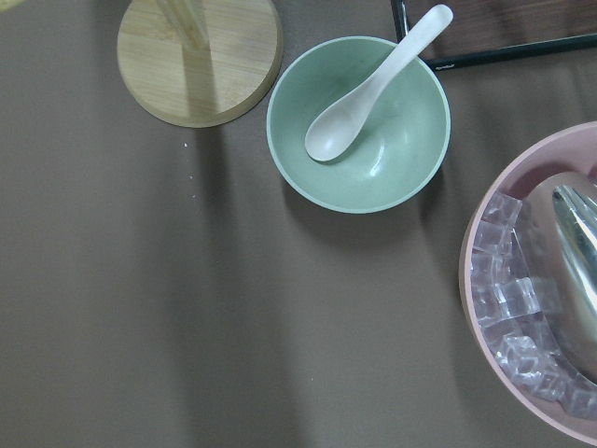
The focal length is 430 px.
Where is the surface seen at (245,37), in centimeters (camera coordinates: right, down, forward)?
(-4.8, -16.4, 38.3)

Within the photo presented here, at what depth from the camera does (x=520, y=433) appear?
1.116ft

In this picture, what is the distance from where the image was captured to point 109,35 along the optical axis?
40.1 cm

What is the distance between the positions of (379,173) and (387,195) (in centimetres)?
3.7

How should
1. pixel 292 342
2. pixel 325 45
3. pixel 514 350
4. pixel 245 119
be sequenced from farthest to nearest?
pixel 245 119, pixel 292 342, pixel 325 45, pixel 514 350

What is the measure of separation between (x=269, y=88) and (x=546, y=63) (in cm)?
24.3

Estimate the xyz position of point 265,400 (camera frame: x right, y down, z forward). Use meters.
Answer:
(-0.028, 0.146, 0.354)

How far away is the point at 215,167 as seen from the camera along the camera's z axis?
0.380 meters

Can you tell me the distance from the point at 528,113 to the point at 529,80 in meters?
0.030

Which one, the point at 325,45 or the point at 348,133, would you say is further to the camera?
the point at 348,133

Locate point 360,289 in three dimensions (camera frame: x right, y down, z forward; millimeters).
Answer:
(51, 56, 360)

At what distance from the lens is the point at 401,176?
0.343 meters

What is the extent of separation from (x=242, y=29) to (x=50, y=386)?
0.351m

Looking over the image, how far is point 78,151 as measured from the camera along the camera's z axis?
0.389 meters

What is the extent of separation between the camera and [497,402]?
344mm

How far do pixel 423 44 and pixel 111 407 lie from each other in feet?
1.247

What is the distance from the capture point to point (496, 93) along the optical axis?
374mm

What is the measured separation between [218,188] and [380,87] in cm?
15.9

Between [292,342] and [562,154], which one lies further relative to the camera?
[292,342]

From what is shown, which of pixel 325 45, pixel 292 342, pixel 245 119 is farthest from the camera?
pixel 245 119

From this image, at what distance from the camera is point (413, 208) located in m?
0.366

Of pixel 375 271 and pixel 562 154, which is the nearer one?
pixel 562 154

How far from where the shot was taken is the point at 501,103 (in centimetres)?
37.2
